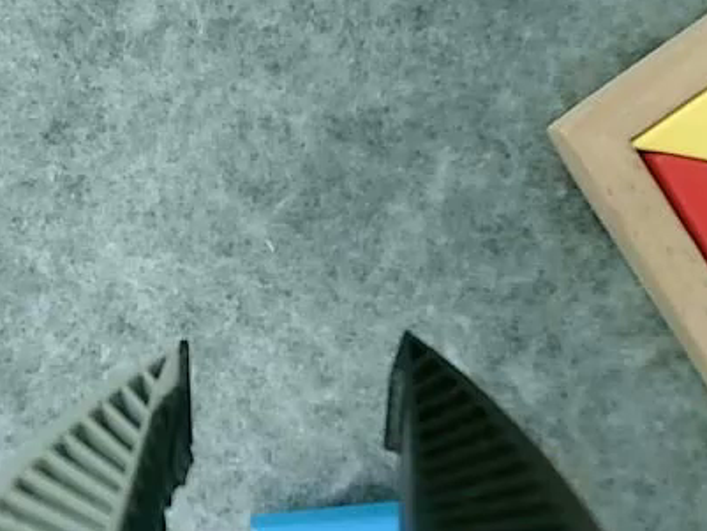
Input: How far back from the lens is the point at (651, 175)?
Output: That's 15.9 cm.
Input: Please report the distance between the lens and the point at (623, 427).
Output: 17.6 cm or so.
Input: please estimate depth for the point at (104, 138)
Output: Its depth is about 15.4 cm.
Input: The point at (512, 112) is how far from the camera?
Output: It's 16.4 cm away.
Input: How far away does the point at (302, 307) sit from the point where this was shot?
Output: 16.4 cm.
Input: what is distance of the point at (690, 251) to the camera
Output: I'd estimate 16.2 cm.
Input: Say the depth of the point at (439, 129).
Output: 16.2 cm, roughly.
